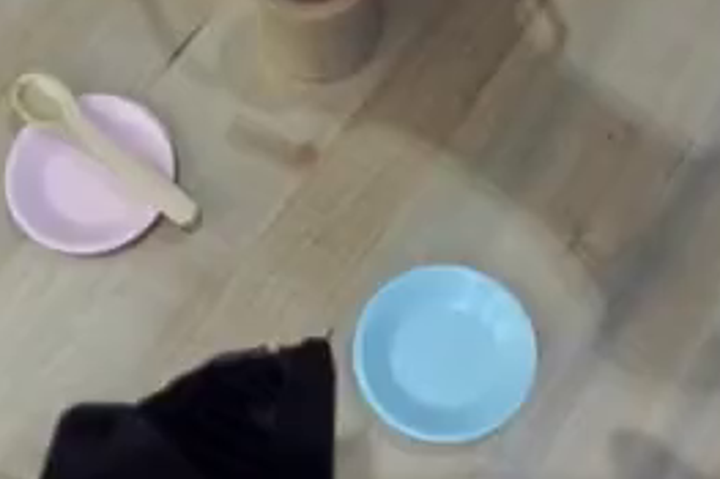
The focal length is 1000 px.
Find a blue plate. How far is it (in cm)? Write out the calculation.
Location: (444, 348)
Edge pixels: (354, 354), (535, 354)
Apparent span = 535 - 354 = 181 px
Physical span ~ 7.8 cm
Depth = focal length * physical span / apparent span = 1000 * 7.8 / 181 = 43.1 cm
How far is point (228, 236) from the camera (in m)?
0.46
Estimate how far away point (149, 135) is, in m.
0.47
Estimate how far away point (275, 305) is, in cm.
45.1
